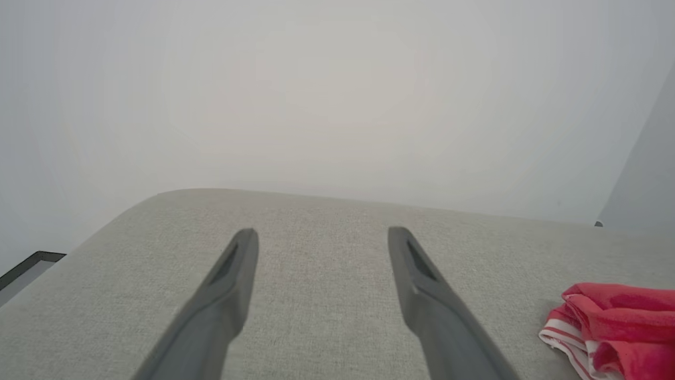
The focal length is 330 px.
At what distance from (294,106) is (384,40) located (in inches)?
8.23

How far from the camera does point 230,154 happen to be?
703 mm

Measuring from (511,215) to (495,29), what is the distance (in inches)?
15.29

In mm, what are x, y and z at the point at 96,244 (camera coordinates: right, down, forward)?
(-293, 66, 386)

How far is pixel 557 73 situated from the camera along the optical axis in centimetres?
59.9

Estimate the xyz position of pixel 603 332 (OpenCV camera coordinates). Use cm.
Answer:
(18.3, 9.8, 22.7)

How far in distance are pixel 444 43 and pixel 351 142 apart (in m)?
0.248

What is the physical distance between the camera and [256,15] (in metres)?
0.578

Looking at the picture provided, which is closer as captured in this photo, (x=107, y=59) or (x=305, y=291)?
(x=305, y=291)

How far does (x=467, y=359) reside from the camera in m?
0.064

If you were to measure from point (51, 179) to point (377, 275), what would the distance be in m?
0.855

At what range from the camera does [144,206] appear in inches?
18.95

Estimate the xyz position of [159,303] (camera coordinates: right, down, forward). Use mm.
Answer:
(-162, 103, 293)

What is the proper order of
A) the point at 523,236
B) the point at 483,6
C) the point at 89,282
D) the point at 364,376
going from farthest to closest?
1. the point at 483,6
2. the point at 523,236
3. the point at 89,282
4. the point at 364,376

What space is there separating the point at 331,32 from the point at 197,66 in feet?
0.878

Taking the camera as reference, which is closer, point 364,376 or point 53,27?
point 364,376

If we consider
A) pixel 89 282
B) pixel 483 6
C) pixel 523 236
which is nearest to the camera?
pixel 89 282

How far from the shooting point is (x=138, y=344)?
0.254 meters

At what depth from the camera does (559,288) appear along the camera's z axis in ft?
1.093

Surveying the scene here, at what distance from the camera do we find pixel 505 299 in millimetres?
313

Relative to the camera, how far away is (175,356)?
2.51 inches

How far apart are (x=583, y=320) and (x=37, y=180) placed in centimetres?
106.1
